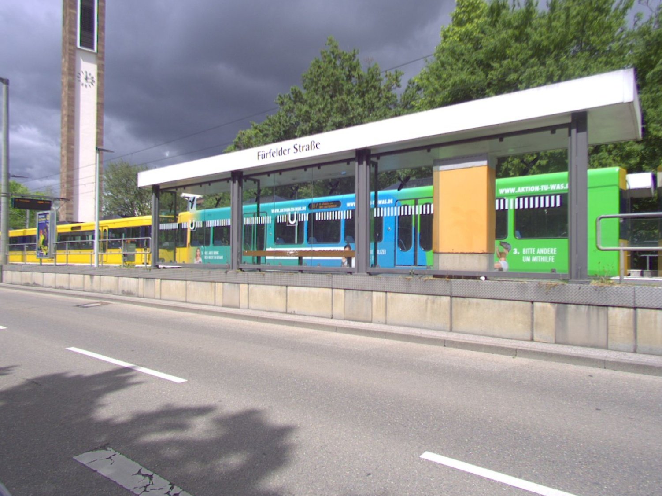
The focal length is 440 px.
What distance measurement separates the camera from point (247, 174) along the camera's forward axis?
10.7 meters

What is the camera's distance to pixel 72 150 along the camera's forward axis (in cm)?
5425

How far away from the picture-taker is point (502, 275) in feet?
22.1

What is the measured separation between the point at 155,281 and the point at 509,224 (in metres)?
9.46

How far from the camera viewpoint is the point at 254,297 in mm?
9777

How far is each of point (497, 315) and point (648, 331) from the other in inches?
70.9

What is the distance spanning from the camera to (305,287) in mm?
8916

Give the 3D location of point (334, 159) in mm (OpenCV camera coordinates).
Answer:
(83, -1807, 9191)

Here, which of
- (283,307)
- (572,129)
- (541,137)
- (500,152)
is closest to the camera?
(572,129)

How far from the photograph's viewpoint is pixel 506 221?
691cm

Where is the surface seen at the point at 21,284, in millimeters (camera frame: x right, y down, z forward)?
(-13336, 1524, 18531)

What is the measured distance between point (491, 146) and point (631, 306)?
11.7 feet

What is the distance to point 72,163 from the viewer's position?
54280mm

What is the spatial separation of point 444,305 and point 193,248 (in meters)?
15.4

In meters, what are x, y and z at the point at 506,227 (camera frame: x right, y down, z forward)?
(2.66, -0.31, 6.73)

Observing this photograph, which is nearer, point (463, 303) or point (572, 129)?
point (572, 129)

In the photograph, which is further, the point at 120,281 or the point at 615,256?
the point at 120,281

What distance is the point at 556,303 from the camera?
6187 mm

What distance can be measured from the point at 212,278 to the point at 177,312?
1.11m

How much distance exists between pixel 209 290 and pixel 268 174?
125 inches

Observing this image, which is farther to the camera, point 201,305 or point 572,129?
point 201,305

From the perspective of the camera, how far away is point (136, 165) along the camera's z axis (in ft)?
134

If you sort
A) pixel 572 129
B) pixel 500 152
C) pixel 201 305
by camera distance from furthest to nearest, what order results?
1. pixel 201 305
2. pixel 500 152
3. pixel 572 129
